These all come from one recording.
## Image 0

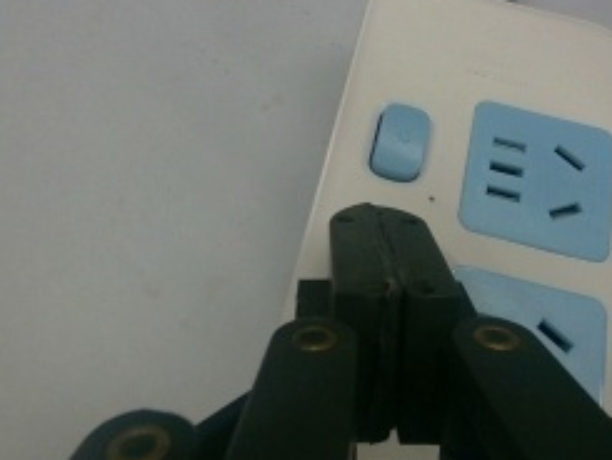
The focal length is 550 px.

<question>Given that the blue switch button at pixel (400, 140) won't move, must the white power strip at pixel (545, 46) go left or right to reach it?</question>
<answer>left</answer>
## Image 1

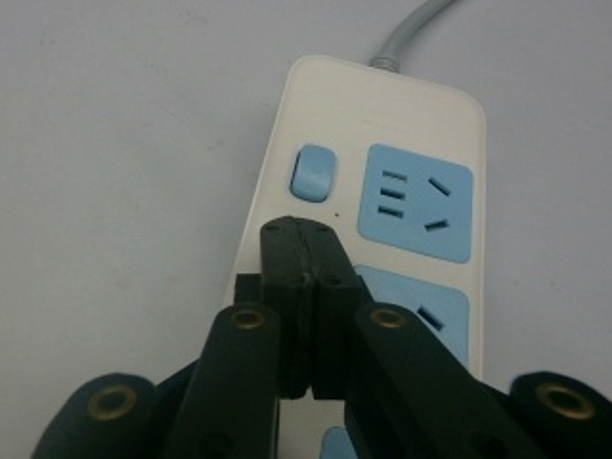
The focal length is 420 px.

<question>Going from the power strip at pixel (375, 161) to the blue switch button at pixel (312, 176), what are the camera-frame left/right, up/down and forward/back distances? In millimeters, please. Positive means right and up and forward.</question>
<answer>-20, -6, -6</answer>
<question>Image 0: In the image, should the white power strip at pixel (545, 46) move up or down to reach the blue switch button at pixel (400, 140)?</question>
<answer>down</answer>
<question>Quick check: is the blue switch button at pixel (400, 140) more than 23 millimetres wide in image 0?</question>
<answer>no</answer>
